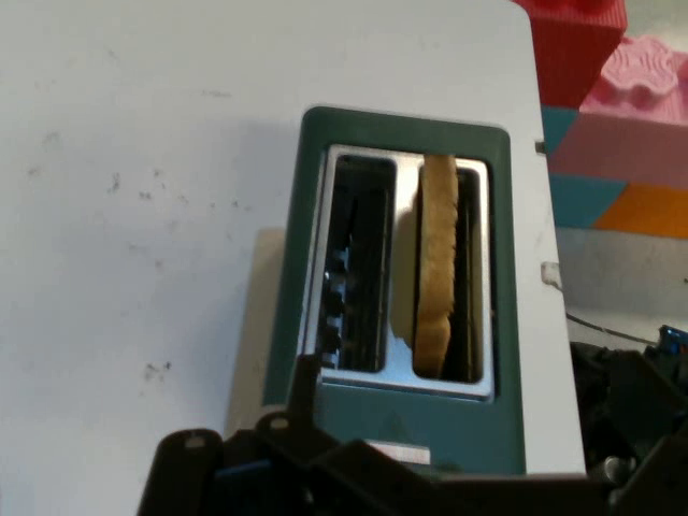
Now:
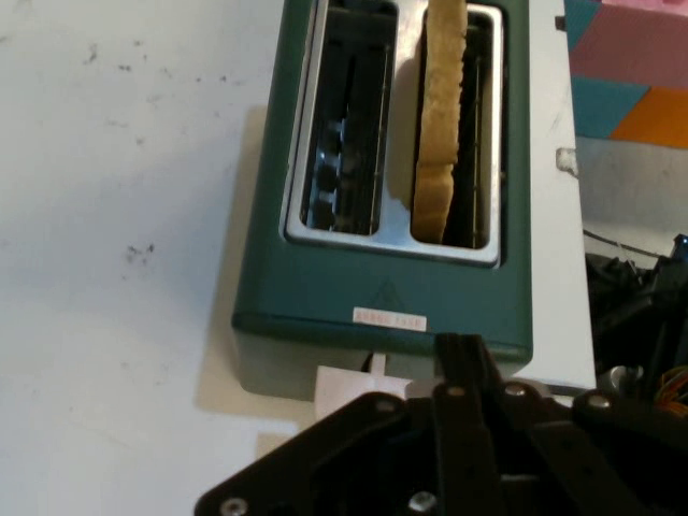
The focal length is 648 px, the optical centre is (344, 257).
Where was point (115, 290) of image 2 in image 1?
[134, 407]
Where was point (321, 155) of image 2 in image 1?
[328, 282]
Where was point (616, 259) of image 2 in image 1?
[605, 348]
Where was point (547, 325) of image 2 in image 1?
[540, 433]
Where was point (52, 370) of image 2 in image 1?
[74, 487]
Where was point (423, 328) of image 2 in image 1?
[427, 460]
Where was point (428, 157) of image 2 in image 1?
[427, 307]
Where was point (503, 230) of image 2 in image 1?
[496, 365]
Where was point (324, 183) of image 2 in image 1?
[330, 308]
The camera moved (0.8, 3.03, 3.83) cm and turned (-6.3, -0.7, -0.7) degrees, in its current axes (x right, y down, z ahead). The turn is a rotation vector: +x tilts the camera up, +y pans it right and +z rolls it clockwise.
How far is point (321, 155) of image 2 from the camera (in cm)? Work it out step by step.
Match in image 1: (328, 282)
Lens distortion: small
With the camera's turn undone = (328, 282) rotated by (6.3, 0.7, 0.7) degrees = (336, 211)
Shift in y = 211 - 155 = 56 px
Pixels from centre = 211 - 257 = -46 px
Depth = (focal length · move down - pixels from centre · move ahead) / shift = (648 · 3.03 - (-46) · 3.83) / 56 = (1963.44 - (-176.18)) / 56 = 2139.62 / 56 = 38.2 cm
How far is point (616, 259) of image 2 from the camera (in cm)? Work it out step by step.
Match in image 1: (605, 348)
Lens distortion: small
With the camera's turn undone = (605, 348) rotated by (6.3, 0.7, 0.7) degrees = (611, 280)
Shift in y = 280 - 259 = 21 px
Pixels from centre = 280 - 257 = 23 px
Depth = (focal length · move down - pixels from centre · move ahead) / shift = (648 · 3.03 - 23 · 3.83) / 21 = (1963.44 - 88.09) / 21 = 1875.35 / 21 = 89.3 cm
